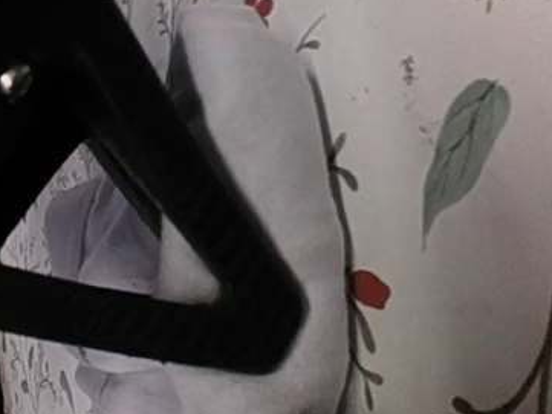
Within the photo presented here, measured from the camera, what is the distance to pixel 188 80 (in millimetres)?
105

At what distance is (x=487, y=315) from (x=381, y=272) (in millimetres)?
24

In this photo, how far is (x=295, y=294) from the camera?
9.6 cm

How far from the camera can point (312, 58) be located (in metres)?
0.117

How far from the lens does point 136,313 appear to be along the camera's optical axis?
0.263 ft

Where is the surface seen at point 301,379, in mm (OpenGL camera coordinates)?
(5, -33, -95)

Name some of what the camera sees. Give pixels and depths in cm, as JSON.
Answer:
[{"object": "white underwear", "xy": [245, 127], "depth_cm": 10.0}]

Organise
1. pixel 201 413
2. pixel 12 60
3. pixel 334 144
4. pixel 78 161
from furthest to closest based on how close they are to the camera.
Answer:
pixel 78 161
pixel 334 144
pixel 201 413
pixel 12 60

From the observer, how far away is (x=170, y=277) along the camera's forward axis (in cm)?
9.6

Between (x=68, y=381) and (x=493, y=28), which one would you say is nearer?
(x=493, y=28)

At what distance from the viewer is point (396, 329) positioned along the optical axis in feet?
0.319

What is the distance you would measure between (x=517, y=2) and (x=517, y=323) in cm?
5.4

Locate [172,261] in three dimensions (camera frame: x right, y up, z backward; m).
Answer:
(-0.019, -0.010, -0.095)

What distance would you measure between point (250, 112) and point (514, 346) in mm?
65

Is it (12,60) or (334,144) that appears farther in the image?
(334,144)

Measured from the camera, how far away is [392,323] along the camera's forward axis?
0.098 m

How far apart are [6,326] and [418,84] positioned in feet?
0.272

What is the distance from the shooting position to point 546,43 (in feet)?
0.244
